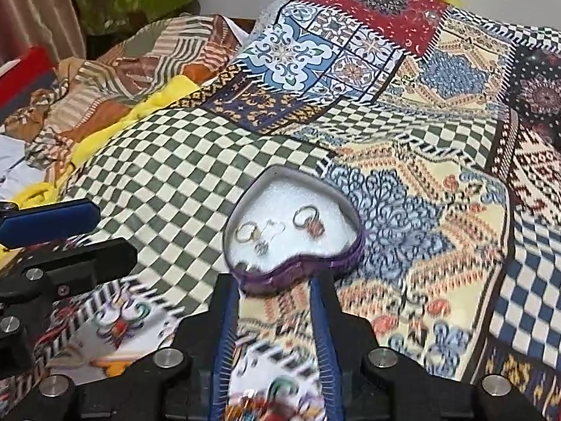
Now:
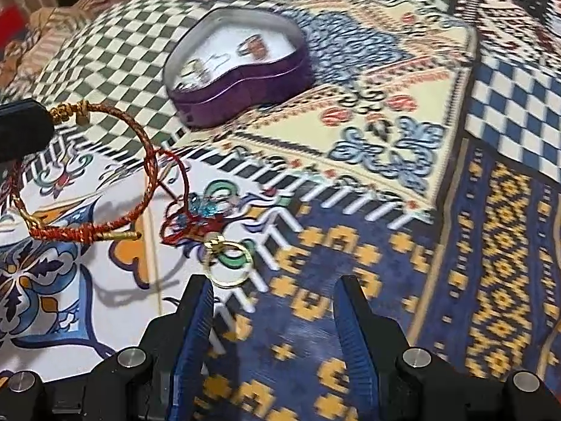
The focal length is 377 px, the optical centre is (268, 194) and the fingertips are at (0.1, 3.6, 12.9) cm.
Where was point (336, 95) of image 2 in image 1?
[385, 298]
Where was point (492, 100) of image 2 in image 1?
[515, 295]
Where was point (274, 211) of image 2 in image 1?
[328, 411]
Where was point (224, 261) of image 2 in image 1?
out of view
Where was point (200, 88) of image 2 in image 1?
[261, 273]
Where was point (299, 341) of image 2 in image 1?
out of view
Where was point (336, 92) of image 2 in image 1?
[385, 293]
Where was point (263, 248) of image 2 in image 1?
out of view
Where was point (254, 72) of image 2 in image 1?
[312, 259]
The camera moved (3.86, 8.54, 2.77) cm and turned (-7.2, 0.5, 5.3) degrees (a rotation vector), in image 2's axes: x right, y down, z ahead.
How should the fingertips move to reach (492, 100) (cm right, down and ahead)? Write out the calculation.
Match in image 1: (515, 295)
Lens distortion: too large to triangulate
Depth ≈ 19.7 cm
Right of the camera ≈ 13.8 cm
Down from the camera ≈ -5.8 cm
Offset = (right, down, depth) - fingertips = (13.8, -5.8, 19.7) - (0.1, 3.6, 12.9) = (13.7, -9.4, 6.8) cm
Is that point where the fingertips would close? no
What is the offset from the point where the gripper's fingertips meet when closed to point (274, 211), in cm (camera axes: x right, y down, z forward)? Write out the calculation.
Match in image 1: (328, 411)
Lens distortion: too large to triangulate
Depth ≈ 16.6 cm
Right of the camera = (x - centre x) * depth / focal length = (274 - 268) * 16.6 / 377 = 0.3 cm
Down from the camera = (y - centre y) * depth / focal length = (211 - 194) * 16.6 / 377 = 0.7 cm
Offset = (right, down, depth) - fingertips = (0.3, 0.7, 16.6) - (0.1, 3.6, 12.9) = (0.2, -2.9, 3.7) cm
Is that point where the fingertips would close? no
